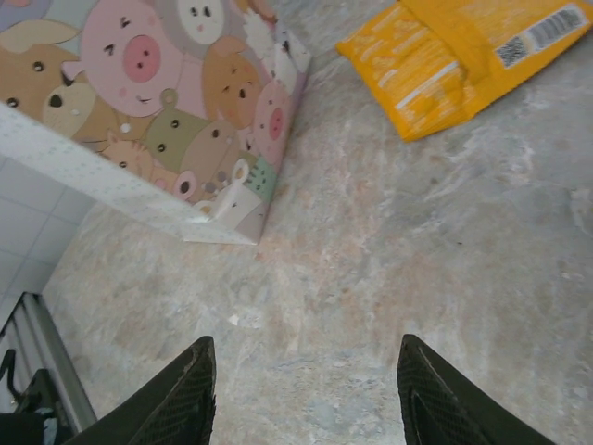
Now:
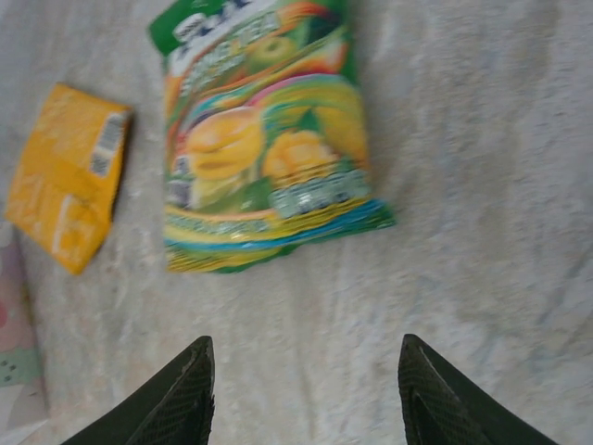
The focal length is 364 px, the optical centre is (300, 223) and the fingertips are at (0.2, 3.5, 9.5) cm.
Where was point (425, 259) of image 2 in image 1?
out of view
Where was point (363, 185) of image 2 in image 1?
out of view
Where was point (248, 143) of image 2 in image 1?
out of view
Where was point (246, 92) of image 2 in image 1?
out of view
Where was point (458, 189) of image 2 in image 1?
out of view
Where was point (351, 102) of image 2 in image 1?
out of view
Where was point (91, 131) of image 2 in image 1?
[530, 12]
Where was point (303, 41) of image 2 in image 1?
out of view
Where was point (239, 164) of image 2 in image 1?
out of view
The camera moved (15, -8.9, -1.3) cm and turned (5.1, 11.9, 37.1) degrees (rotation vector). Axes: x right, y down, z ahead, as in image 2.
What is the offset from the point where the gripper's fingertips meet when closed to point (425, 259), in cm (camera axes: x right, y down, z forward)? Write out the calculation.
Match in image 1: out of view, so can't triangulate
Depth ≈ 14.1 cm
Right of the camera = (x − centre x) × depth ÷ focal length = (425 − 300) × 14.1 ÷ 364 = 4.8 cm
Down from the camera = (y − centre y) × depth ÷ focal length = (259 − 223) × 14.1 ÷ 364 = 1.4 cm
From the fingertips = (right, down, depth) − fingertips = (4.8, 1.4, 14.1) − (0.2, 3.5, 9.5) = (4.6, -2.1, 4.6) cm
Would the fingertips close on that exact spot? no
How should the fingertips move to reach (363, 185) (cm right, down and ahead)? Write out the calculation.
Match in image 1: out of view, so can't triangulate
Depth ≈ 13.5 cm
Right of the camera = (x − centre x) × depth ÷ focal length = (363 − 300) × 13.5 ÷ 364 = 2.3 cm
Down from the camera = (y − centre y) × depth ÷ focal length = (185 − 223) × 13.5 ÷ 364 = -1.4 cm
From the fingertips = (right, down, depth) − fingertips = (2.3, -1.4, 13.5) − (0.2, 3.5, 9.5) = (2.1, -4.9, 4.0) cm
Would the fingertips close on that exact spot? no
